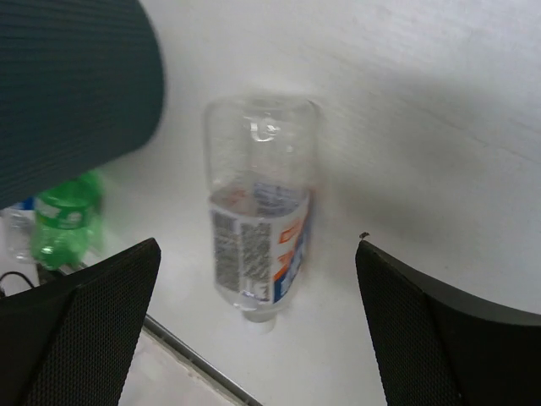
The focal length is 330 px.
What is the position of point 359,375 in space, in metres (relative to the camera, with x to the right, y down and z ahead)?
(0.085, 0.160, 0.313)

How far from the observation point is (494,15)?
169mm

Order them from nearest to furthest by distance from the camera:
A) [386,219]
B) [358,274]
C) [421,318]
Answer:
1. [421,318]
2. [358,274]
3. [386,219]

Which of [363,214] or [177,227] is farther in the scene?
[177,227]

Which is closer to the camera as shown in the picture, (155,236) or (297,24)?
(297,24)

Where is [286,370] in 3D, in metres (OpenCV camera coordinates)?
(0.017, 0.178, 0.362)

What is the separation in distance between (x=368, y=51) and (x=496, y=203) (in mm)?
122

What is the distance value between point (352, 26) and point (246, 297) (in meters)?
0.20

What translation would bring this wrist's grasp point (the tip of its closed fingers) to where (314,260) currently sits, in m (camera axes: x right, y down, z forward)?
(0.044, 0.029, 0.134)

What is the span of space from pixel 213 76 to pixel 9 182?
157mm

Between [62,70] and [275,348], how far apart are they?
12.23 inches

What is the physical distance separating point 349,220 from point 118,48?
210 millimetres

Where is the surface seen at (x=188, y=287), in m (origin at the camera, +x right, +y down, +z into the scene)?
(-0.096, 0.092, 0.386)

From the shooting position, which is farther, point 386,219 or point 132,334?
point 386,219

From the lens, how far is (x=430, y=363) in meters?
0.08

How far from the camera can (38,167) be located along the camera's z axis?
21.4 cm

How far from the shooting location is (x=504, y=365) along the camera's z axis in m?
0.06

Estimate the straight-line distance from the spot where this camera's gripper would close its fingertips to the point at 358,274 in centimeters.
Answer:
4.7

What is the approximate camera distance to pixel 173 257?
1.236 ft

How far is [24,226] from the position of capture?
43.7cm

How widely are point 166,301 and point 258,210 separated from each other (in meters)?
0.26

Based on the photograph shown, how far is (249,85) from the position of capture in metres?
0.25

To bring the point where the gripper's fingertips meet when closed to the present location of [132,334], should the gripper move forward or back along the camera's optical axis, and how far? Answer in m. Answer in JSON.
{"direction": "back", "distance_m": 0.028}

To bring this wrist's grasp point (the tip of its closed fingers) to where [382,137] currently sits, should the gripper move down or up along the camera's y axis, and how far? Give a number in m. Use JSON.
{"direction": "up", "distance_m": 0.063}

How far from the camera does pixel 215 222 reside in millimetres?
234

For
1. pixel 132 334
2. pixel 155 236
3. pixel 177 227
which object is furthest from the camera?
pixel 155 236

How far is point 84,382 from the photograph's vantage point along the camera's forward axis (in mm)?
90
